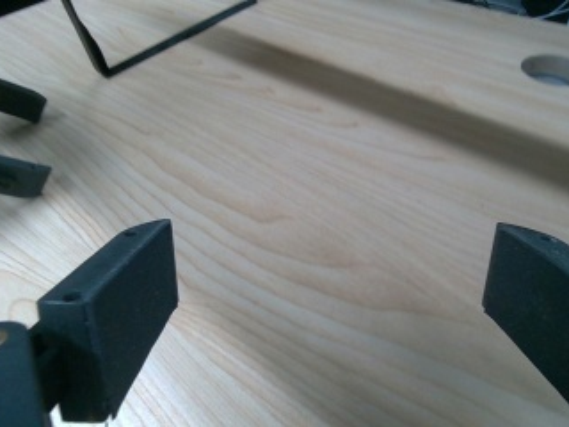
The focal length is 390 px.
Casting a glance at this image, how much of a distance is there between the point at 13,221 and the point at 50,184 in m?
0.030

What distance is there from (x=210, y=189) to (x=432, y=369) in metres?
0.140

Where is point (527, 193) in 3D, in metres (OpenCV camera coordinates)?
(0.126, -0.011, 0.195)

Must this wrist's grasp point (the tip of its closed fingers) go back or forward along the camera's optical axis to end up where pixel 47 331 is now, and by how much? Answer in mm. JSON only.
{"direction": "back", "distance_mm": 47}

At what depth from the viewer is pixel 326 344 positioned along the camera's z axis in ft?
0.500

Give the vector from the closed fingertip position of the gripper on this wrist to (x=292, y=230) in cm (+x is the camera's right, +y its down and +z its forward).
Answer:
(-0.8, 0.2, 8.0)

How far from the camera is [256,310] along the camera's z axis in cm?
16.5

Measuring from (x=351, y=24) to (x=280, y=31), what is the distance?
6.4cm

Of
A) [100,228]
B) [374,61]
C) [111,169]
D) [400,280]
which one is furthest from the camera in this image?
[374,61]

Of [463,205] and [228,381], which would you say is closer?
[228,381]

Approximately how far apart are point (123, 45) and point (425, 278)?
0.324 metres

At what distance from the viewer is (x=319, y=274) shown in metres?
0.174

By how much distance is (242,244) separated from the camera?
0.188 m

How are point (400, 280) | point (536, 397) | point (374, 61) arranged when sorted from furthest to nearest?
point (374, 61) > point (400, 280) > point (536, 397)

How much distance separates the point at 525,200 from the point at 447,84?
0.374 ft

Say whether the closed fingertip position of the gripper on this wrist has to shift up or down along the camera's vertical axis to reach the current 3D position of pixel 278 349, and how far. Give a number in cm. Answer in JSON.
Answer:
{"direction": "down", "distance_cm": 4.7}

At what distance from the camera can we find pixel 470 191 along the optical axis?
0.200m

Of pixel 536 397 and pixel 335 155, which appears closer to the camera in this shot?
pixel 536 397

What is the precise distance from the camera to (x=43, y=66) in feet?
1.090

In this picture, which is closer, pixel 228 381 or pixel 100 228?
pixel 228 381

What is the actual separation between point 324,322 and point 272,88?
185mm

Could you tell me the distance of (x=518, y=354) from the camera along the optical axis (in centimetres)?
14.3

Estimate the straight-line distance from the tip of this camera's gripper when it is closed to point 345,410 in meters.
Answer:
0.068

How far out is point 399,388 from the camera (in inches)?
5.47

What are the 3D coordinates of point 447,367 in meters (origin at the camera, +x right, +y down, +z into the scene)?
(0.061, 0.058, 0.142)

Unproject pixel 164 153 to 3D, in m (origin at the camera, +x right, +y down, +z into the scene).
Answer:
(-0.073, -0.037, 0.239)

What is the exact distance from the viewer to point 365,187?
207mm
